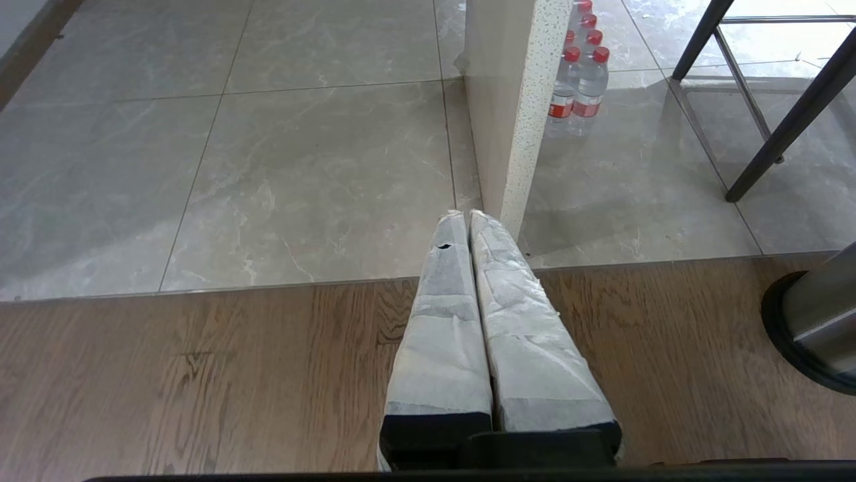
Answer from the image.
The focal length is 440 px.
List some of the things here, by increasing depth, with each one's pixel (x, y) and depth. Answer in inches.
white speckled panel: [512, 47]; 22.3 in
dark metal stool: [824, 92]; 27.9 in
metal trash can: [810, 317]; 28.7 in
clear plastic water bottle: [593, 39]; 37.2 in
clear plastic water bottle: [590, 87]; 38.2 in
clear plastic water bottle: [564, 94]; 38.3 in

